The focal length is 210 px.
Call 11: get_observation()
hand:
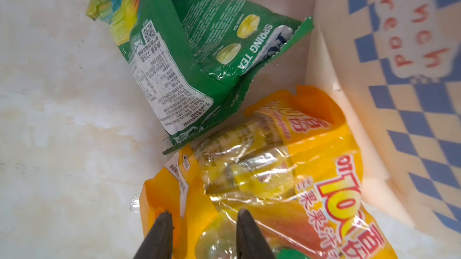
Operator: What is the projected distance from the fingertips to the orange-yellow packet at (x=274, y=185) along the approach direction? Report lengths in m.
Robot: 0.024
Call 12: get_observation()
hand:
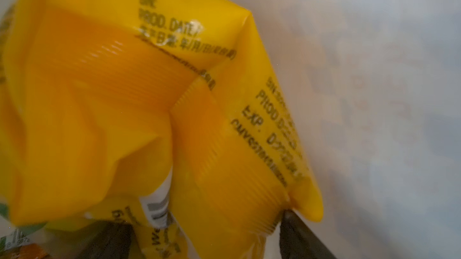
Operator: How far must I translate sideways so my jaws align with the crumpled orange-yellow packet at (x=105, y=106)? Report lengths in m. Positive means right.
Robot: -0.027
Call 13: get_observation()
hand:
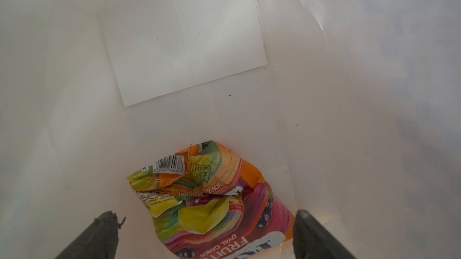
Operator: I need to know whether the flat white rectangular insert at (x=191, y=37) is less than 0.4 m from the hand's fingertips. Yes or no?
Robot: Yes
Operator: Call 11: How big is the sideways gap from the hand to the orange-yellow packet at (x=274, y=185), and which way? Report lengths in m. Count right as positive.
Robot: 0.040
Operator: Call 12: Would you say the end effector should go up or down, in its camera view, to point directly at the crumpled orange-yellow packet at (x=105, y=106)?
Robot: up
